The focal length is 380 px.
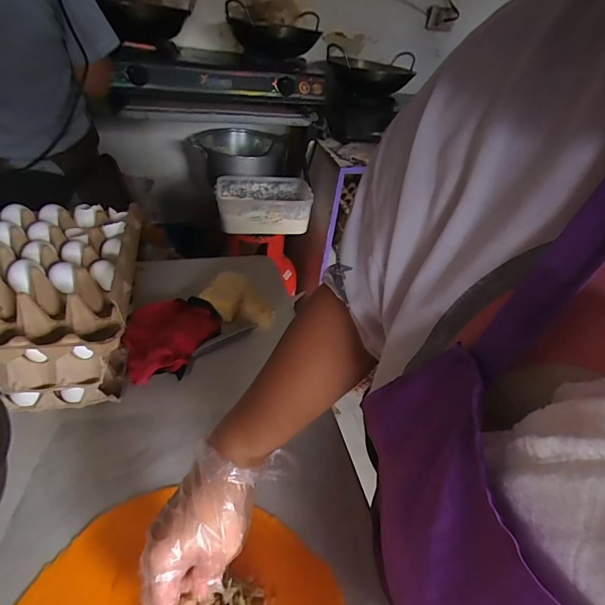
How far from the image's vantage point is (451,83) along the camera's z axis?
7.85 inches

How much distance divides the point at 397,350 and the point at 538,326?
0.097m

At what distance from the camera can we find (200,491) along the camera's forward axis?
28.7cm

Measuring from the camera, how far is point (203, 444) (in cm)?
30.8

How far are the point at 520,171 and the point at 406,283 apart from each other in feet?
0.302

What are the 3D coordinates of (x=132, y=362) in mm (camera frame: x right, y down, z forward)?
(-238, 85, 533)

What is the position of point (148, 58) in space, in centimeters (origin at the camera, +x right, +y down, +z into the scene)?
(-45.2, -71.6, 111.6)

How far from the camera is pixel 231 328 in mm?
621

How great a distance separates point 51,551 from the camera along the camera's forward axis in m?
0.373

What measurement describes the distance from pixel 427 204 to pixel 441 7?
1.691 metres

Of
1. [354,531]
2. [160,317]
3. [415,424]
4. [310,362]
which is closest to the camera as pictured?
[415,424]

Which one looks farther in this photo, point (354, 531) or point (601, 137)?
point (354, 531)

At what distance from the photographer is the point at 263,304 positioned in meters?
0.633

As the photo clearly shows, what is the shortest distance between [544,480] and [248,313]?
1.726 ft

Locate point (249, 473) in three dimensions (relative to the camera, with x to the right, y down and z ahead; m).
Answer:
(-0.042, 0.133, 0.296)

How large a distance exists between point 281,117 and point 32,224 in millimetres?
831

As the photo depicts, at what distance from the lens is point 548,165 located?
166mm

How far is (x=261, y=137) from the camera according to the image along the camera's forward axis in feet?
5.089

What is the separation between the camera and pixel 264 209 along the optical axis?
3.814 feet

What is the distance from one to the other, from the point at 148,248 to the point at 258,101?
65.7 centimetres

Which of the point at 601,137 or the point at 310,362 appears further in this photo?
the point at 310,362

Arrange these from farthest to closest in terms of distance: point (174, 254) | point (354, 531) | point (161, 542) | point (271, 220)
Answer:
1. point (174, 254)
2. point (271, 220)
3. point (354, 531)
4. point (161, 542)

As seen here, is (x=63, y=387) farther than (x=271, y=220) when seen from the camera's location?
No
